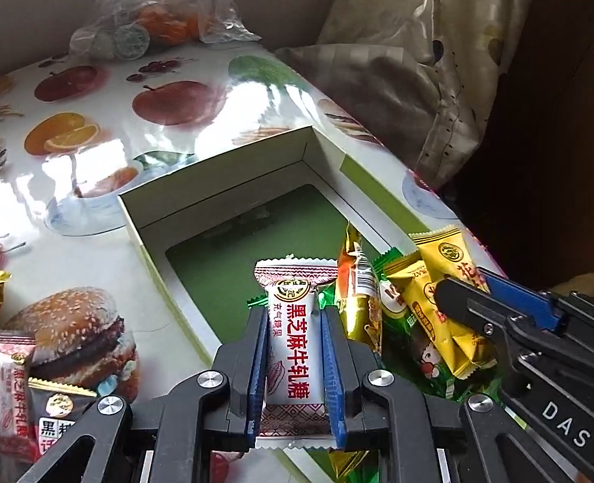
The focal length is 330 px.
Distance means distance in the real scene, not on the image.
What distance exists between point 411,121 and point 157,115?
0.443 meters

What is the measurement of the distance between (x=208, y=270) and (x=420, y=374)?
0.139 m

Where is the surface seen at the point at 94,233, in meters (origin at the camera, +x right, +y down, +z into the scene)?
(-0.132, -0.004, 0.185)

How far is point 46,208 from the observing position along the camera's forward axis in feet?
0.608

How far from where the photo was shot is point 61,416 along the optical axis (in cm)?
10.8

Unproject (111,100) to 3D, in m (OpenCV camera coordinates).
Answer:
(-0.184, -0.139, 0.268)

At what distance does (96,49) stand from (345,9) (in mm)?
461

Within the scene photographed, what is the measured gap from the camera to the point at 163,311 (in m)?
0.169

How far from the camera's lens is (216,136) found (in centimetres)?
26.1

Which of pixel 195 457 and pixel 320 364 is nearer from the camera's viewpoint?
pixel 195 457

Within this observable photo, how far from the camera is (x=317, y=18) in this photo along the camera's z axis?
1.846ft

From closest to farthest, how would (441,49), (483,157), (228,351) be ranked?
(228,351)
(441,49)
(483,157)

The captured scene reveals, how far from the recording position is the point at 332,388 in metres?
0.084

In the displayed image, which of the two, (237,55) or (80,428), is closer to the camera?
(80,428)

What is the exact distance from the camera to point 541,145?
0.655 m

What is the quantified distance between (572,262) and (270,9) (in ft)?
3.041

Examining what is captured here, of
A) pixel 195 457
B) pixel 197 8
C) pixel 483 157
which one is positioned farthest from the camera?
pixel 483 157

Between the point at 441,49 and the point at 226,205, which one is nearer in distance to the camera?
the point at 226,205

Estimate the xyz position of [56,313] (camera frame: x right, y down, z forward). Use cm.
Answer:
(-13.9, 4.3, 15.0)

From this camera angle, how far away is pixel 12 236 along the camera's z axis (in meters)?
0.166

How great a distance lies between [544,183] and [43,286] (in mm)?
979

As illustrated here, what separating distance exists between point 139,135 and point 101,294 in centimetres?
14.6

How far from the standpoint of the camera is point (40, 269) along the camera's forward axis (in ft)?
0.529
